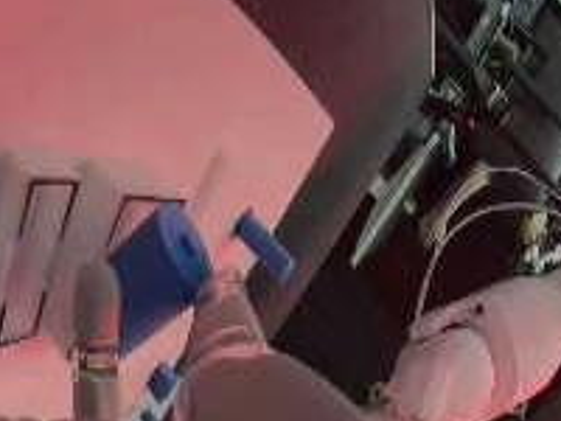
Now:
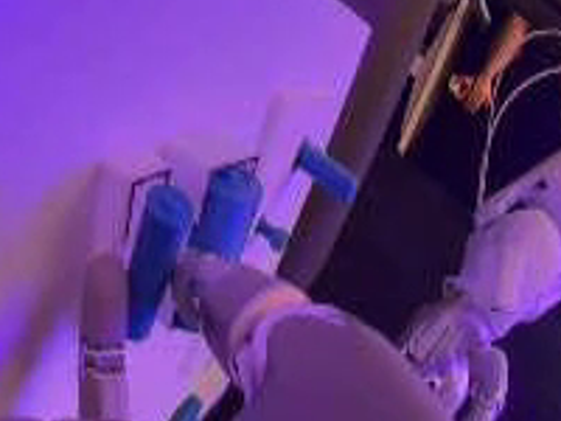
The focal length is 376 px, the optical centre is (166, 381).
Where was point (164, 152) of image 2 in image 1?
[80, 165]
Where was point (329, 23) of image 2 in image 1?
[293, 106]
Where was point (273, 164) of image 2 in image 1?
[211, 221]
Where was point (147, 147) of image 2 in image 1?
[65, 155]
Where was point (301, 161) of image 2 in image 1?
[241, 231]
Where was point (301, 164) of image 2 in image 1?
[240, 234]
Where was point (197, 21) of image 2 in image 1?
[142, 41]
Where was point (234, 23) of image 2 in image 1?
[183, 60]
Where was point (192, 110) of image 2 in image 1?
[122, 134]
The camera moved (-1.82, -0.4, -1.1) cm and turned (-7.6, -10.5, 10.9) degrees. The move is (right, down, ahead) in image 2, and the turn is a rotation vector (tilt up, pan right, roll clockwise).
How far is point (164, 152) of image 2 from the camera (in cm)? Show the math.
Match in image 1: (80, 165)
Lens distortion: too large to triangulate
Depth by eye: about 12.7 cm
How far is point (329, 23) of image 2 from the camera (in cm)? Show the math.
Match in image 1: (293, 106)
Lens distortion: too large to triangulate
Depth by eye: about 17.0 cm
